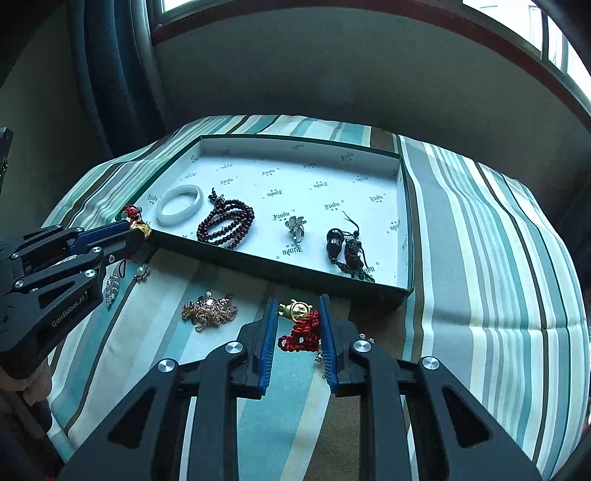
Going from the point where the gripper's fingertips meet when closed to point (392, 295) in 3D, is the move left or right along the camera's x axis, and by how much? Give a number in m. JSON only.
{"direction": "right", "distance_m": 0.069}

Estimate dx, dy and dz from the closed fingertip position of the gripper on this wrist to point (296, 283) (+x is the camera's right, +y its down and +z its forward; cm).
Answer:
(-0.4, -0.7, 5.7)

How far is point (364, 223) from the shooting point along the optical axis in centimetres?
23.7

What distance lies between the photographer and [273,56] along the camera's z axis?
1.682 ft

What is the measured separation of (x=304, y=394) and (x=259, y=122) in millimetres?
520

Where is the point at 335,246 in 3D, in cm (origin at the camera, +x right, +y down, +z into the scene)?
(3.3, -0.1, 20.4)

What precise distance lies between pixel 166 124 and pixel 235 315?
0.943 m

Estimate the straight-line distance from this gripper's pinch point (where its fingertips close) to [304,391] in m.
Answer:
0.069

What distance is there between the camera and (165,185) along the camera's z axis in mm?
284

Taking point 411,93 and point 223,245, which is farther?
point 411,93

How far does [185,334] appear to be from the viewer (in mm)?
167

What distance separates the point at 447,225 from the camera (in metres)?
0.237

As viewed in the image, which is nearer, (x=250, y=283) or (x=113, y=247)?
(x=113, y=247)

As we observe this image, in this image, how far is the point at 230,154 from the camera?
13.27 inches

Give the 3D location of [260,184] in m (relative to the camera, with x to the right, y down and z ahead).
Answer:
(-0.050, -0.083, 0.283)

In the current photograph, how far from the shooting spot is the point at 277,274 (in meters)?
0.184

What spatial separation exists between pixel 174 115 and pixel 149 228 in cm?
92.3

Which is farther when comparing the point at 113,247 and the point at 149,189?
the point at 149,189

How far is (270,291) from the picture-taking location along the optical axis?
19.3cm

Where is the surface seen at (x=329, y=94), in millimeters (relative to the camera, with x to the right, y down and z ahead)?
(94, -481, 587)

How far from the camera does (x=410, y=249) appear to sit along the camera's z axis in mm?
178

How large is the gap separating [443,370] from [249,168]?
0.321 metres

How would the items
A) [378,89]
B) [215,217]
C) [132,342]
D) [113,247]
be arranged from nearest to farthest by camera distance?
[113,247]
[132,342]
[215,217]
[378,89]

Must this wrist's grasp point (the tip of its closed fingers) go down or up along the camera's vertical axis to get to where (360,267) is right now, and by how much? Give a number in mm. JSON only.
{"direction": "up", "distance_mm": 20}

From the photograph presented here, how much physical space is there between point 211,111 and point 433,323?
93.7 cm

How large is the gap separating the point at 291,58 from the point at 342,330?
2.454ft

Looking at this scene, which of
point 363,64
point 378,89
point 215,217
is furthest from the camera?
point 378,89
